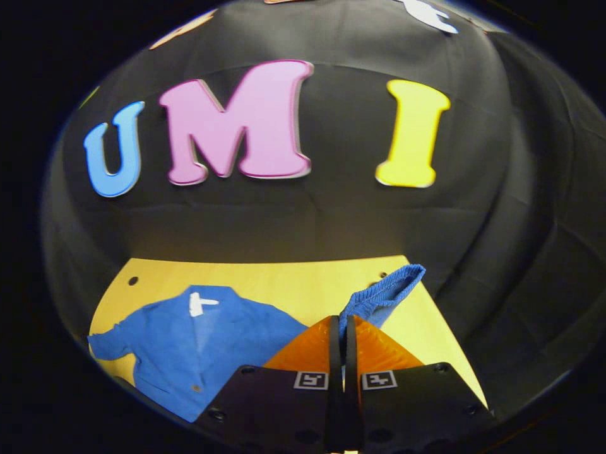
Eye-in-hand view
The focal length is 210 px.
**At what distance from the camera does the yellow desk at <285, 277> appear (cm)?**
Roughly 58.0 cm.

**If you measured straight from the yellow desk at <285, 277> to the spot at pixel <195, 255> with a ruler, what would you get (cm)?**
Estimated: 34.2 cm.

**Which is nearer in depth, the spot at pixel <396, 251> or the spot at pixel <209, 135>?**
Should be the spot at pixel <209, 135>.

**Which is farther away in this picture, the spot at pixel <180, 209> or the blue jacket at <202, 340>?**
I think the spot at pixel <180, 209>.

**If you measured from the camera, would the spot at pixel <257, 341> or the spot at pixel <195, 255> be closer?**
The spot at pixel <257, 341> is closer.

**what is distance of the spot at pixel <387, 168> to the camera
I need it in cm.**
Roughly 43.9 cm.

